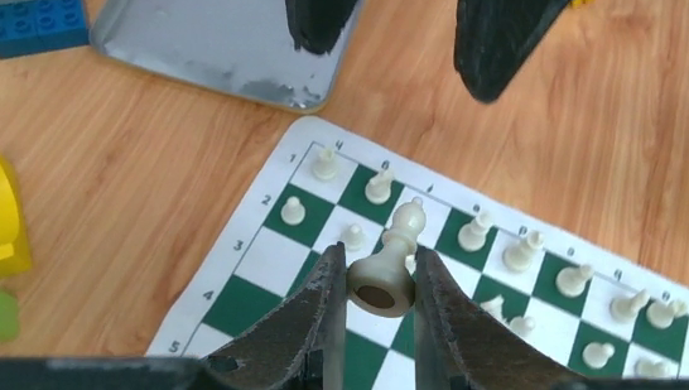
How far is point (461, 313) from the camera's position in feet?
0.315

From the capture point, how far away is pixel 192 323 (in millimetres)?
340

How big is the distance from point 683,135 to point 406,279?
0.424 meters

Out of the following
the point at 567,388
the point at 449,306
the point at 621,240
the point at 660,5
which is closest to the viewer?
the point at 567,388

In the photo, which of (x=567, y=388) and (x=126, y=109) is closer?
(x=567, y=388)

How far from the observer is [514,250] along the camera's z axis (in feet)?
1.206

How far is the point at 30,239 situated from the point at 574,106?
0.409 metres

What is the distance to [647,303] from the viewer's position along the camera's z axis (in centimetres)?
36.8

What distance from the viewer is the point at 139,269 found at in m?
0.356

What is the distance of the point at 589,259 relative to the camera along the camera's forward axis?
37.8 centimetres

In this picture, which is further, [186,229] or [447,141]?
[447,141]

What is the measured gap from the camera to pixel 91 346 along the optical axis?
0.334m

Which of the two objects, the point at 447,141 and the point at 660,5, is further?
the point at 660,5

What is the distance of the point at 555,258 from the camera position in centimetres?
37.8

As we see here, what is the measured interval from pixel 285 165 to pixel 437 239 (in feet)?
0.390

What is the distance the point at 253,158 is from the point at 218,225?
0.055 m

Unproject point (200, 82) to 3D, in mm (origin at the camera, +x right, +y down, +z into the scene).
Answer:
(-106, -83, 414)

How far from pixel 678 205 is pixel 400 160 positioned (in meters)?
0.222

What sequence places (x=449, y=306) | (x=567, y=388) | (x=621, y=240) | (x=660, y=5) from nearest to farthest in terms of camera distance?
(x=567, y=388) → (x=449, y=306) → (x=621, y=240) → (x=660, y=5)

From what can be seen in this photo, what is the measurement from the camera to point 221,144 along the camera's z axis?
39.8cm

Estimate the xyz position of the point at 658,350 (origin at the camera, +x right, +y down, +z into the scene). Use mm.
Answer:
(214, 106, 354)

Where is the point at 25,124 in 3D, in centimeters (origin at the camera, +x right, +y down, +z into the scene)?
(-21.9, -4.9, 39.3)

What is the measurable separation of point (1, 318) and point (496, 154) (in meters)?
0.337
